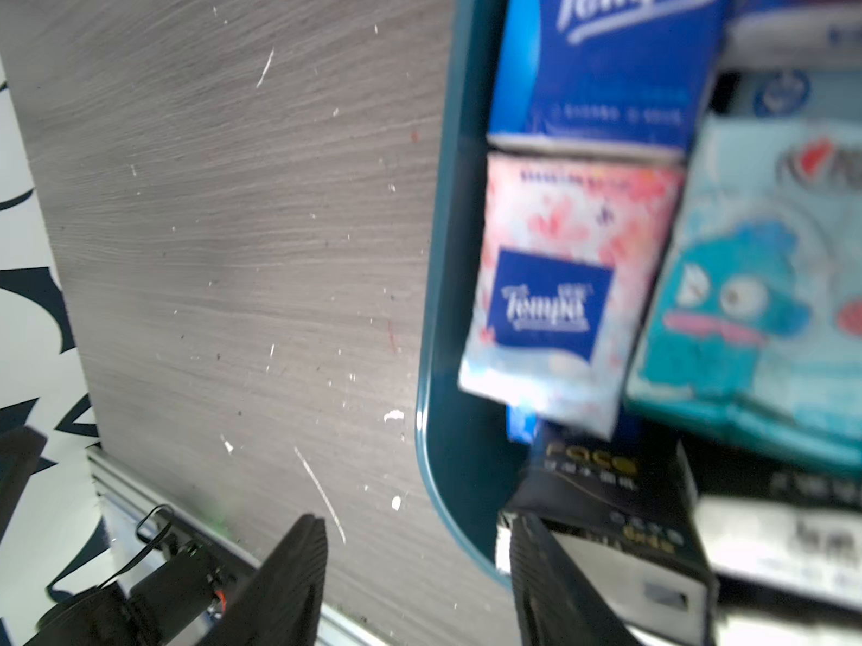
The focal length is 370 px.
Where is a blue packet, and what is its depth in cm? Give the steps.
Position in the image: (599, 69)
Endpoints: (500, 61), (712, 80)
Span in pixels = sqrt((712 - 500)^2 + (80 - 61)^2) = 213 px
Physical span: about 5.1 cm
Depth = focal length * physical span / span in pixels = 370 * 5.1 / 213 = 8.9 cm
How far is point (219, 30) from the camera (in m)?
0.239
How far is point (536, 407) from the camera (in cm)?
11.8
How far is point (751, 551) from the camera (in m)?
0.093
